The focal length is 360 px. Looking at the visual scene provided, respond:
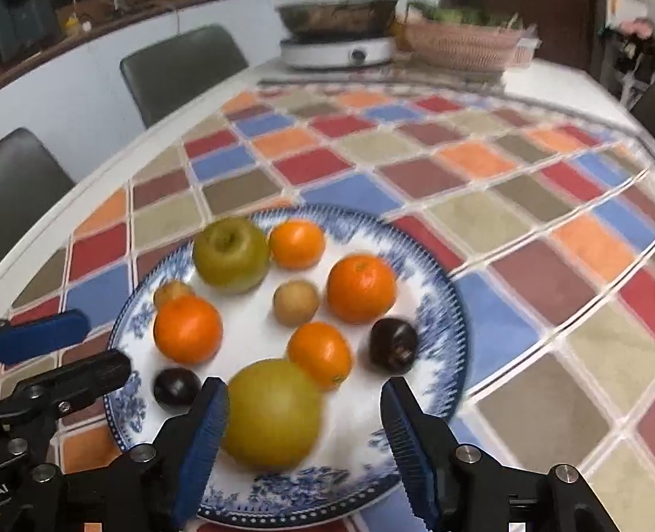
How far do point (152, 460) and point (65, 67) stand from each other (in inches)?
43.58

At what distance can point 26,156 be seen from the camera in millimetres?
561

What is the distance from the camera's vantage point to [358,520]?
127 millimetres

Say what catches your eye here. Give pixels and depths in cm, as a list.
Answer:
- blue-and-white plate (438, 308): 19.2 cm

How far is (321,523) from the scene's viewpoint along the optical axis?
0.117m

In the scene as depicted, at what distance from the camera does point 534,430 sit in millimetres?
145

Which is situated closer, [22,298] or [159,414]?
[159,414]

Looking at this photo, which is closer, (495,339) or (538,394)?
(538,394)

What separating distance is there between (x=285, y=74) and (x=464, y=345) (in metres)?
0.659

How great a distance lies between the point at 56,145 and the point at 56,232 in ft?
2.169

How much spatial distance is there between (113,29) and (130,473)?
1.242 metres

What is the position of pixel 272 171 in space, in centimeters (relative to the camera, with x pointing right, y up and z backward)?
(-5.4, 9.5, -34.5)

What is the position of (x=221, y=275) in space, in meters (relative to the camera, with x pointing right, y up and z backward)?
(-0.062, -0.005, -0.202)

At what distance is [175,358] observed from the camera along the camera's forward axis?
17.4cm

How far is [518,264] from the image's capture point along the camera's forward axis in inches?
8.91

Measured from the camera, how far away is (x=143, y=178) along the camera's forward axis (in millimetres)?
383

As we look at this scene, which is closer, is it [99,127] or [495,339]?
[495,339]

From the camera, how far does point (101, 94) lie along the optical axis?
0.828m
